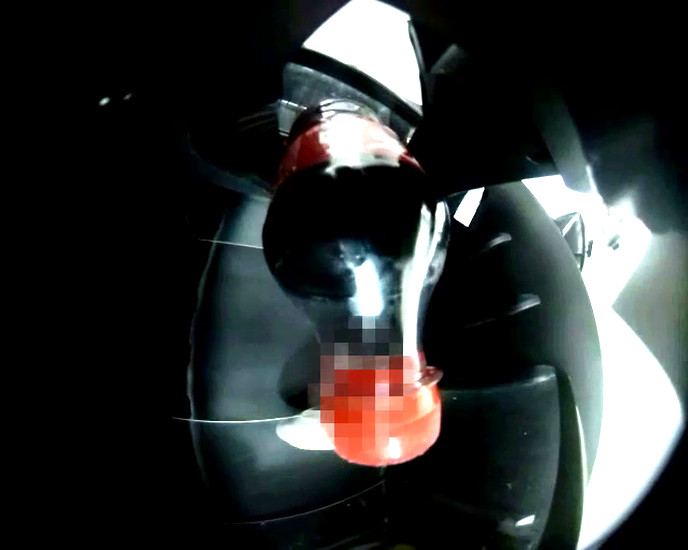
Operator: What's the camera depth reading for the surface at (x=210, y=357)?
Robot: 137 mm.
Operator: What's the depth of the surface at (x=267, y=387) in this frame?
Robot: 153 mm.
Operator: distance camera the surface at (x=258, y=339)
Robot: 172 mm.
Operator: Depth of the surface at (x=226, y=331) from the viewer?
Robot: 156 mm.
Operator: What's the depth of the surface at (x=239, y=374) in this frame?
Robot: 145 mm.
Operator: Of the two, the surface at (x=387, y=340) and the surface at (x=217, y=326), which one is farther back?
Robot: The surface at (x=217, y=326).
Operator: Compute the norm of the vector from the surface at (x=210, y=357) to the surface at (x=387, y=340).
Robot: 190 mm.
